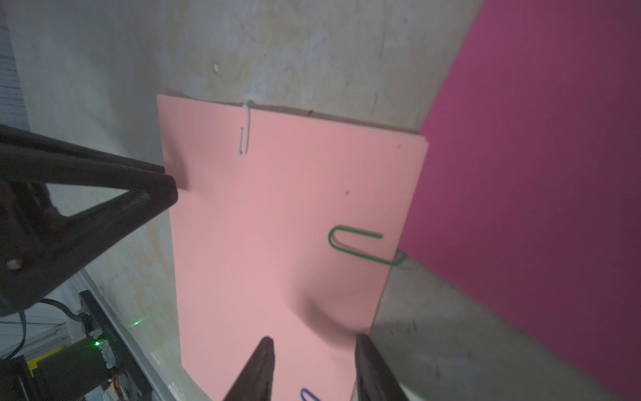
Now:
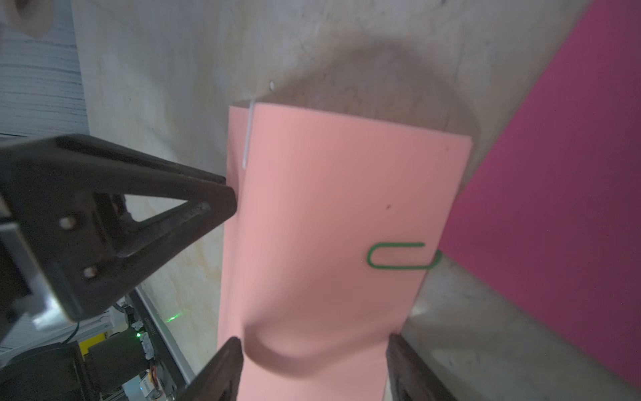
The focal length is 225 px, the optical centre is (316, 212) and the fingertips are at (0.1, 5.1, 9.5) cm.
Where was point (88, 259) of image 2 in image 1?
[12, 251]
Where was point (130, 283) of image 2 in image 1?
[63, 274]
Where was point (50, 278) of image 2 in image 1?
out of view
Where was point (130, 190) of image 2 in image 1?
[52, 176]
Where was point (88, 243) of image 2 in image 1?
[11, 234]
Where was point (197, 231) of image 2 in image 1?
[136, 219]
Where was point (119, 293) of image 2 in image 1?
[51, 285]
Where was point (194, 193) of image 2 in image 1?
[130, 182]
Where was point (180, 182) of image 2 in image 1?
[112, 172]
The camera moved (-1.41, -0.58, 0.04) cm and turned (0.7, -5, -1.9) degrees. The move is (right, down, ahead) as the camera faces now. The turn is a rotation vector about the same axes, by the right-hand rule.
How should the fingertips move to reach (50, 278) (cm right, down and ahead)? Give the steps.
In image 1: out of view, so can't triangulate
Depth ≈ 7.7 cm
Right of the camera ≈ -9.2 cm
Down from the camera ≈ 2.1 cm
Offset = (right, down, depth) − fingertips = (-9.2, 2.1, 7.7) − (0.1, 5.1, 9.5) = (-9.3, -3.0, -1.8) cm
If I closed now, would that point be between the fingertips? no
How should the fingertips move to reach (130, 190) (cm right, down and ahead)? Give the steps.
In image 1: (52, 176)
Lens distortion: small
Without the rotation = (52, 176) rotated by (-0.7, 5, 1.9) degrees = (96, 174)
Parallax in x = 96 − 130 = -34 px
Pixels from centre = 96 − 316 = -220 px
Depth = (focal length × move right − pixels from centre × move ahead) ÷ parallax = (225 × (-1.41) − (-220) × 0.04) ÷ (-34) = (-317.25 − (-8.8)) ÷ (-34) = -308.45 ÷ (-34) = 9.1 cm
Right of the camera = (x − centre x) × depth ÷ focal length = (130 − 316) × 9.1 ÷ 225 = -7.5 cm
Down from the camera = (y − centre y) × depth ÷ focal length = (190 − 212) × 9.1 ÷ 225 = -0.9 cm
Offset = (right, down, depth) − fingertips = (-7.5, -0.9, 9.1) − (0.1, 5.1, 9.5) = (-7.6, -6.0, -0.4) cm
If I closed now, would that point be between the fingertips? no
